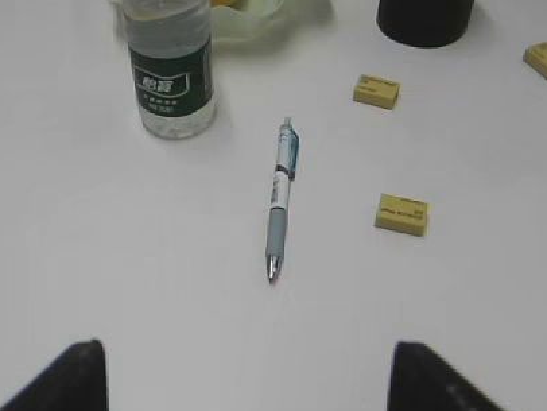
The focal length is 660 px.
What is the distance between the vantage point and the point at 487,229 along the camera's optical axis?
45.2 centimetres

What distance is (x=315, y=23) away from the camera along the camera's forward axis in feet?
1.974

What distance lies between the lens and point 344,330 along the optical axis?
0.399 meters

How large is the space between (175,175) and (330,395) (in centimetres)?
19.5

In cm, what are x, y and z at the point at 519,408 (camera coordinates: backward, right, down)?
(-37.1, 13.3, 11.1)

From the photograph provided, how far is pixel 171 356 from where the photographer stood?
385mm

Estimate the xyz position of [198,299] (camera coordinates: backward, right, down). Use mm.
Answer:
(-410, -47, 59)

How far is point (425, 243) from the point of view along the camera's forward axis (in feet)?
1.454

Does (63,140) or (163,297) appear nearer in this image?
(163,297)

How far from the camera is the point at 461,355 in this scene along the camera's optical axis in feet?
1.284

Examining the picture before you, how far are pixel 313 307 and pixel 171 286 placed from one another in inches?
3.54

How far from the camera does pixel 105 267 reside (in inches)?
16.69

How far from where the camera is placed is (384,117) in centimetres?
52.1

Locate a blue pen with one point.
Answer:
[279,200]

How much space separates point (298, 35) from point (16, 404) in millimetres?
532

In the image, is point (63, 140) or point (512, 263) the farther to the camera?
point (63, 140)

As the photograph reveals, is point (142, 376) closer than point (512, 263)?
Yes

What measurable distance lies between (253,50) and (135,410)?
0.331 metres
